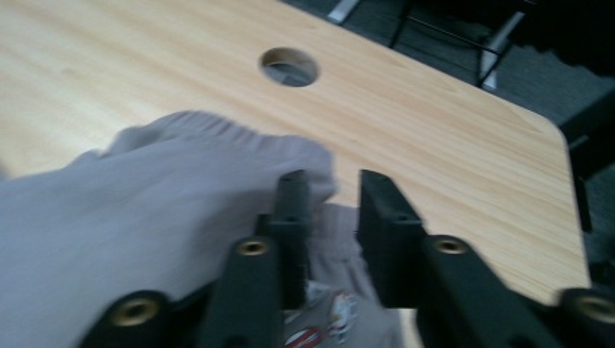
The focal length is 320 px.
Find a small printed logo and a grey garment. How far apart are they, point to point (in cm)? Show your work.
Small printed logo: at (344, 309), depth ≈ 14.5 cm
Grey garment: at (122, 224), depth ≈ 15.1 cm
Gap in the image plane ≈ 11.3 cm
Depth gap = 15.1 - 14.5 = 0.6 cm
Distance = √(gap in the image plane² + depth gap²) = √(11.3² + 0.6²) = 11.3 cm
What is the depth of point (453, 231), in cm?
20.8
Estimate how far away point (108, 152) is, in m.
0.180
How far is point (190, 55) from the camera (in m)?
0.243
